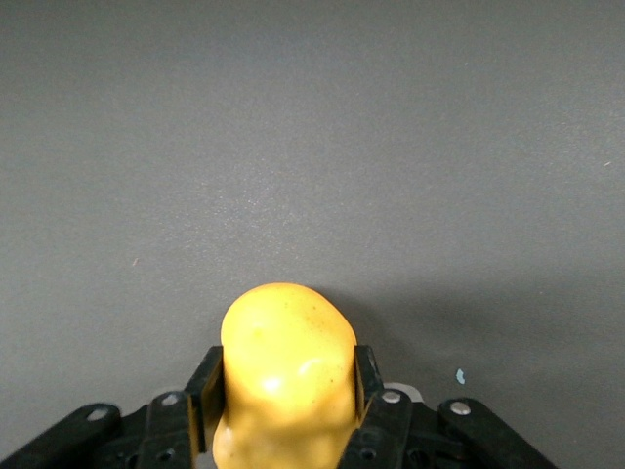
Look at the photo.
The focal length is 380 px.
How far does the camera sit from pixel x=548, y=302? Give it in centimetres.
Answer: approx. 17.6 cm
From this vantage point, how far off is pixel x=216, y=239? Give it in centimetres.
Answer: approx. 19.2 cm
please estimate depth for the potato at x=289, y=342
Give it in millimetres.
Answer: approx. 141 mm
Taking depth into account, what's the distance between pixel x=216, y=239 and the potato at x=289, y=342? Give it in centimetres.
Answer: approx. 7.6 cm
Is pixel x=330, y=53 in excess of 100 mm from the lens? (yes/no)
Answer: yes
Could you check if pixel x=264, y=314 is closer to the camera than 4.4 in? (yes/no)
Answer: no
